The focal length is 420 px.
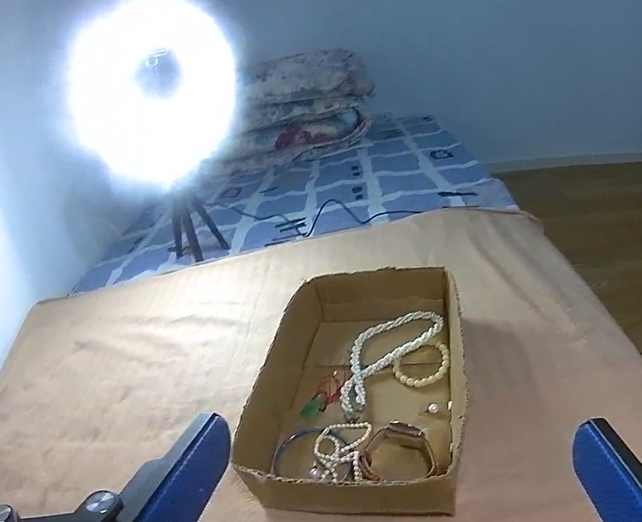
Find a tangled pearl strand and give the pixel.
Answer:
(338,451)

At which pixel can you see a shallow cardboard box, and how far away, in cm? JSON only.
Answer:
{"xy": [351, 492], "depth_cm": 25.0}

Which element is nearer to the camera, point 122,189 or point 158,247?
point 158,247

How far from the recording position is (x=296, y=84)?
113.5cm

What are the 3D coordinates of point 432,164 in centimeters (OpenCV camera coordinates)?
(27.6, -24.7, 101.7)

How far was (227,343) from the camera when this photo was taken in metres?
0.526

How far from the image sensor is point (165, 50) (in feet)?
2.076

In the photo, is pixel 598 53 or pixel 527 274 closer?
pixel 527 274

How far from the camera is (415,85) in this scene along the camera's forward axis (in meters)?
1.602

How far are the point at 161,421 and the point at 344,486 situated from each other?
270 millimetres

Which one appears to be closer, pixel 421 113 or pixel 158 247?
pixel 158 247

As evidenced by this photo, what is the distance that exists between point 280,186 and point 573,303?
829 millimetres

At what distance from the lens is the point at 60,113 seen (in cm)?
90.0

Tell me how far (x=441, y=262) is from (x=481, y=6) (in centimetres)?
142.1

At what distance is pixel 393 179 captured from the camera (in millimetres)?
955

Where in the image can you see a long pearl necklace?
[395, 342]

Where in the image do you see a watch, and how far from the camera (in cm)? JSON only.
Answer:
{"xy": [406, 444], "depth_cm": 31.3}

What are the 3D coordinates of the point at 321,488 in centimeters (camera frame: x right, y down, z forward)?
(-0.5, 15.2, 25.5)

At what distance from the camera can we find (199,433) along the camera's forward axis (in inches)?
3.93

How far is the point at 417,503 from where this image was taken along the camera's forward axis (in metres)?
0.251

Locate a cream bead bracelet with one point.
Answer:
[426, 366]

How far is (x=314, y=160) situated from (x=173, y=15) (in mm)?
706
